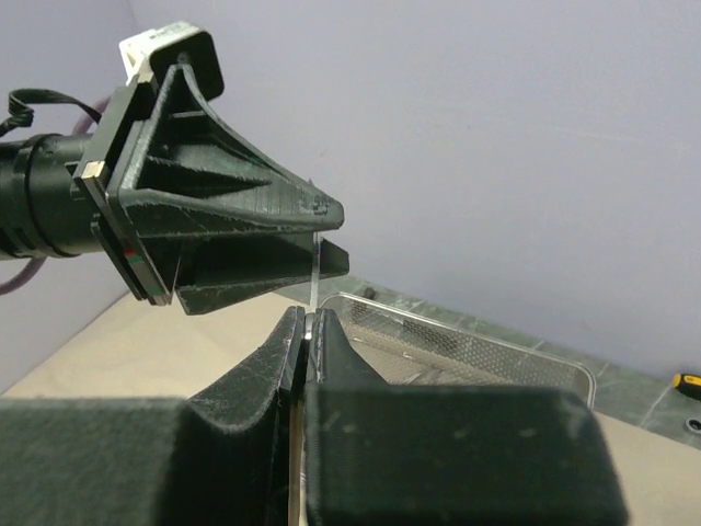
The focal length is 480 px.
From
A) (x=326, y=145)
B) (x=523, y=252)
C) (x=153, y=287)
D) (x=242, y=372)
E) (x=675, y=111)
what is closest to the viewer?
(x=242, y=372)

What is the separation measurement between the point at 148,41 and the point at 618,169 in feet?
1.461

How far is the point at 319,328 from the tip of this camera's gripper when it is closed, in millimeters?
27

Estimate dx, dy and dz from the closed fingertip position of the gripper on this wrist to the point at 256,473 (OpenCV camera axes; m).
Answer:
(0.002, 0.004, -0.099)

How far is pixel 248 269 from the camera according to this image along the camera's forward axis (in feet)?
0.686

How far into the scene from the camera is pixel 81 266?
74.8 centimetres

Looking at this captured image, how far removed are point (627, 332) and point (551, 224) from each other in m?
0.170

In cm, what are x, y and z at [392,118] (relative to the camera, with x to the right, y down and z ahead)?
(5.1, -17.9, 59.1)

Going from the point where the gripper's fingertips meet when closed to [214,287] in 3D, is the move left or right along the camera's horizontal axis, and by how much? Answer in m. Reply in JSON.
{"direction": "left", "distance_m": 0.049}

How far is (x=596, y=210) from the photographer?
523 millimetres

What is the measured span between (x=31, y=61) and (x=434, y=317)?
2.151 ft

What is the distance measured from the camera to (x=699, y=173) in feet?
1.477

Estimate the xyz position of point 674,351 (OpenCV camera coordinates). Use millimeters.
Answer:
(382, 104, 573)

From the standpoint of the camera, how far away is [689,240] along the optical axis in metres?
0.491

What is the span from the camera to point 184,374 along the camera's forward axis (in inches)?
26.70

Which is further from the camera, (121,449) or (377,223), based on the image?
(377,223)

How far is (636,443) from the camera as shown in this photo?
0.535 m

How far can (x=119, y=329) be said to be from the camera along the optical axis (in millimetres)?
762

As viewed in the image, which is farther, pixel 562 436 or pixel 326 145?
pixel 326 145

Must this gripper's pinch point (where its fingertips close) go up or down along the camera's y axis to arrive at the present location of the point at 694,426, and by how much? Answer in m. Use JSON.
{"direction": "down", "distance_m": 0.165}

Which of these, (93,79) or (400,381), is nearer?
(400,381)

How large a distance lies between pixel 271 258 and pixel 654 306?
1.687 feet

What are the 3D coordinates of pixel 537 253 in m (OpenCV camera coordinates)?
(0.229, -0.012, 0.594)

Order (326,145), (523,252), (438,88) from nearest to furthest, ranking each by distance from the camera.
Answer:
(438,88) < (523,252) < (326,145)

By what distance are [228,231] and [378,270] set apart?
588mm

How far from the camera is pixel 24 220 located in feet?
0.652

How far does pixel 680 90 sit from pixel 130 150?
0.455m
